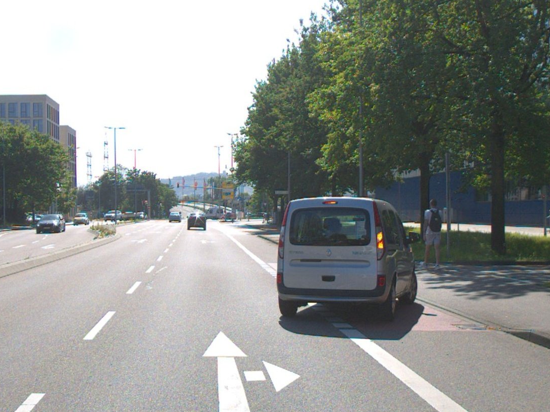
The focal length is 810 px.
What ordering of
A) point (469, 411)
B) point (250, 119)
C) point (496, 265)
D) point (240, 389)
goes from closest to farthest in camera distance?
point (469, 411), point (240, 389), point (496, 265), point (250, 119)

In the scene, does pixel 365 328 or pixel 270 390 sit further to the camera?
pixel 365 328

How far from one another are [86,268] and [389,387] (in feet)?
55.3

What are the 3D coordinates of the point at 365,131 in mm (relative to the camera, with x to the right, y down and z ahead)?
(3385, -2684, 31177)

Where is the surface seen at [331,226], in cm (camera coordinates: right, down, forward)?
(95, 34, 1385)

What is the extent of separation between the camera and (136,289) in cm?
1667

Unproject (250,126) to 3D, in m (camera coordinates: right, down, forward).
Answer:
(-2.36, -7.18, 77.49)

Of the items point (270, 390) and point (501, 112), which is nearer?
point (270, 390)

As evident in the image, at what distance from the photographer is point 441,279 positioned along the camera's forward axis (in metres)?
18.8

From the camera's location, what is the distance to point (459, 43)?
119 feet

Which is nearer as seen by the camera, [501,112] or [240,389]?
[240,389]

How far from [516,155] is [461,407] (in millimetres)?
31194

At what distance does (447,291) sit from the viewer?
16601mm

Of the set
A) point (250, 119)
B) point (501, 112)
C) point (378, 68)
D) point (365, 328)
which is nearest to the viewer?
point (365, 328)

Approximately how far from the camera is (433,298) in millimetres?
15468

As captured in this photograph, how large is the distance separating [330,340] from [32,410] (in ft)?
15.6

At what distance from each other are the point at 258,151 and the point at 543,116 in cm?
4110

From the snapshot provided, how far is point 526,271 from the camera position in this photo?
66.5 ft

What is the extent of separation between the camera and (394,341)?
1024 cm

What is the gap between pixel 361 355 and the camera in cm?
908

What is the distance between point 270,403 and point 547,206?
2213 inches

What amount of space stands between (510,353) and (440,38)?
2474cm

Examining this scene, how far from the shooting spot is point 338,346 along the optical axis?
962 cm
